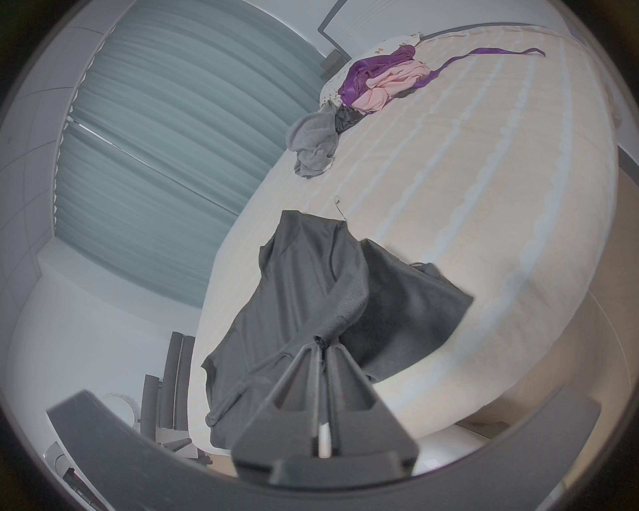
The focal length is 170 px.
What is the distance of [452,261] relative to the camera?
13.3cm

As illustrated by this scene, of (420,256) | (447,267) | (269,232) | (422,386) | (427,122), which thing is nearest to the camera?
(422,386)

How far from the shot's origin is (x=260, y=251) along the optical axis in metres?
0.438

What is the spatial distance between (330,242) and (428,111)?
303 mm

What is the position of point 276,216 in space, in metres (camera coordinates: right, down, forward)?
(-0.139, -0.126, 0.543)

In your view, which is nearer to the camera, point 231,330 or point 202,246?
point 231,330

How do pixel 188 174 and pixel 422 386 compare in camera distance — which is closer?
pixel 422 386

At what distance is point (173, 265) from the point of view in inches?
67.28

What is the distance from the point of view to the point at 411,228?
0.590 feet

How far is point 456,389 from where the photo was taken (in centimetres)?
8.8

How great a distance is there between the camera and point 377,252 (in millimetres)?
167

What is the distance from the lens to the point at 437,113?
0.206 meters

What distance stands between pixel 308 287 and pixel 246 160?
1.576 metres

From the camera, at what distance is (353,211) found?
27.0 cm

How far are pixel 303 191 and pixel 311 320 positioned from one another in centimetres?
36.2

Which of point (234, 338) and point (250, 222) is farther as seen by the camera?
point (250, 222)

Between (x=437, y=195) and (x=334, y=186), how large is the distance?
0.732ft

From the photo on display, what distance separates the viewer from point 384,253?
0.162 meters

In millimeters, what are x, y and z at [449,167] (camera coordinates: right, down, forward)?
(159, -107, 166)

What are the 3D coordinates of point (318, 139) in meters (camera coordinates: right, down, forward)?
(-0.001, -0.314, 0.414)

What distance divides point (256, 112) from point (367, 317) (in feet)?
5.646

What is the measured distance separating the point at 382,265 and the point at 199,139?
1775 mm

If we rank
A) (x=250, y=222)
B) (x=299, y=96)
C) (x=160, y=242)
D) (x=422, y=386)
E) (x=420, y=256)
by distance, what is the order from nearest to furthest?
(x=422, y=386) → (x=420, y=256) → (x=250, y=222) → (x=299, y=96) → (x=160, y=242)
